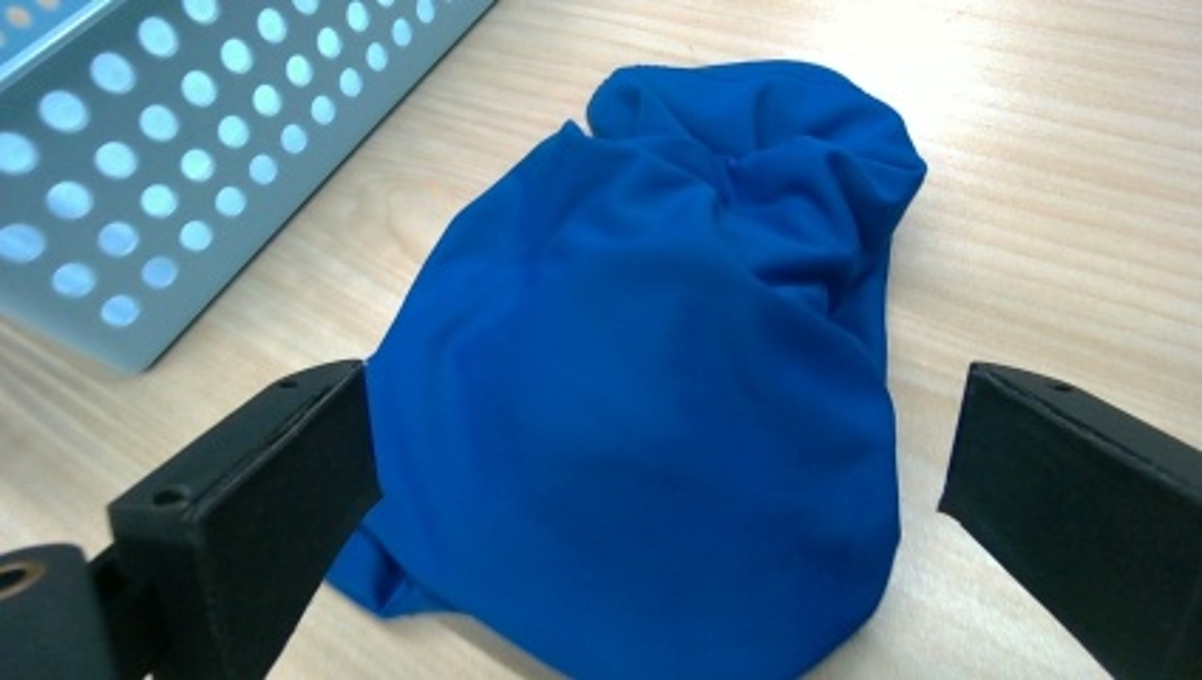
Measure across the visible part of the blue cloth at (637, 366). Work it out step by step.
Actual size ≈ 12.3 cm
Edges: (381, 347), (885, 386)
Size in pixels = √((885 − 381)² + (386 − 347)²) = 506 px
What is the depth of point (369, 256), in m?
0.205
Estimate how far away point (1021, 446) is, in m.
0.075
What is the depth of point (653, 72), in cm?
18.0
